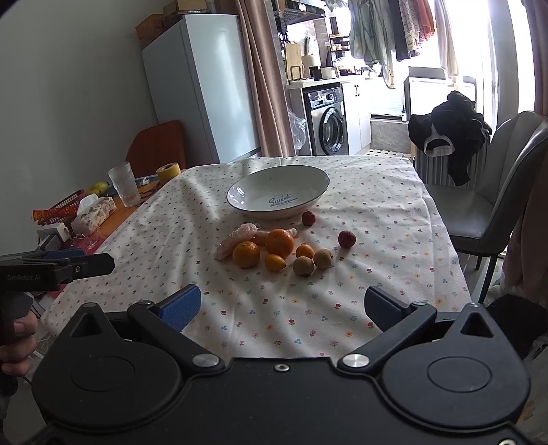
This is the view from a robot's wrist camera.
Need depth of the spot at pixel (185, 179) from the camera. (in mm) 716 mm
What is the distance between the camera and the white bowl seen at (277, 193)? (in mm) 538 mm
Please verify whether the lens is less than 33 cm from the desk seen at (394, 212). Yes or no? no
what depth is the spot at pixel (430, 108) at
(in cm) 221.1 cm
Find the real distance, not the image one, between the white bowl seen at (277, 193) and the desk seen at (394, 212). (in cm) 24.3 cm
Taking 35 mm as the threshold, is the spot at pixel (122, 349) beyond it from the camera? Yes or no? yes
